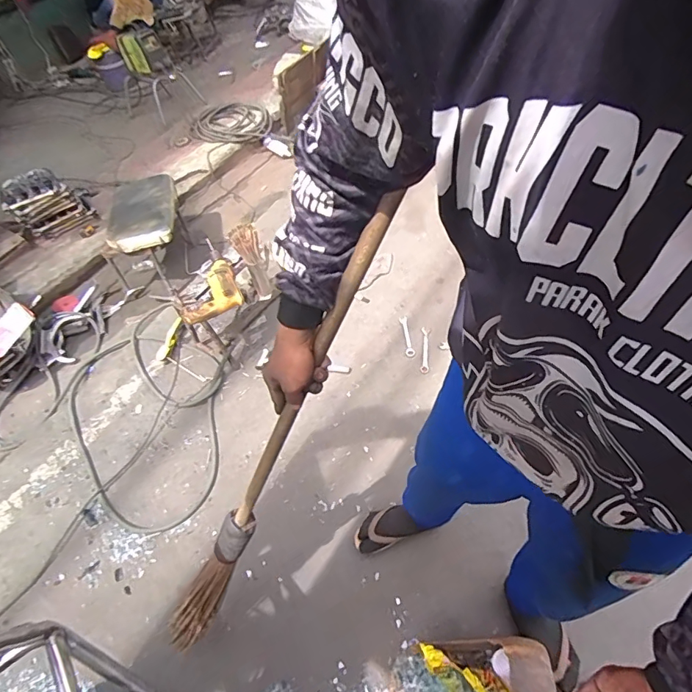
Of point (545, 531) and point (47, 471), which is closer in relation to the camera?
point (545, 531)

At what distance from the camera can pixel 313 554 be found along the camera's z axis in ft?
3.82

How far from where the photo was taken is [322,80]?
2.49m

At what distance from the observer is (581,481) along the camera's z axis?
1.144 feet

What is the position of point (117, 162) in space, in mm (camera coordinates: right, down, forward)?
(-1163, -935, 2330)

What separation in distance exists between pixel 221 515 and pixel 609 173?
127.1cm

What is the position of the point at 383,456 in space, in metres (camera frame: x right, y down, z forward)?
(0.108, 0.317, 1.310)

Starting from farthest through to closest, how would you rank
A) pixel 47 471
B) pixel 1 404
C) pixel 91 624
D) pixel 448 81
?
1. pixel 1 404
2. pixel 47 471
3. pixel 91 624
4. pixel 448 81

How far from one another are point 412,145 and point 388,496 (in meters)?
1.09

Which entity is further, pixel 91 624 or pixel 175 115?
pixel 175 115

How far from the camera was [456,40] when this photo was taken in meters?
0.18

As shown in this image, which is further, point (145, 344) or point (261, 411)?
point (145, 344)

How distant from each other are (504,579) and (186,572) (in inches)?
31.11

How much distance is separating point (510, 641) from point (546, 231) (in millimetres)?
871

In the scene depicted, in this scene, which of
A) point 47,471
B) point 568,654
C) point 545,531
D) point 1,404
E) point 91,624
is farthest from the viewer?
point 1,404

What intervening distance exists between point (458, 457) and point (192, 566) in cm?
89.7

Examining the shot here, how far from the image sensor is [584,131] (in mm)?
173

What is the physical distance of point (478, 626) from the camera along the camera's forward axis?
1029 mm

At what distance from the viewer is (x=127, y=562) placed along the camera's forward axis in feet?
3.87

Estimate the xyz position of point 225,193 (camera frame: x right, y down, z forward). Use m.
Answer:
(-0.612, -0.777, 2.330)

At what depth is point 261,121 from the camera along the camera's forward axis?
2507 millimetres

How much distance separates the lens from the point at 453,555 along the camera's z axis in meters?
1.13

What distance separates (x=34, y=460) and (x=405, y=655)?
3.879 feet
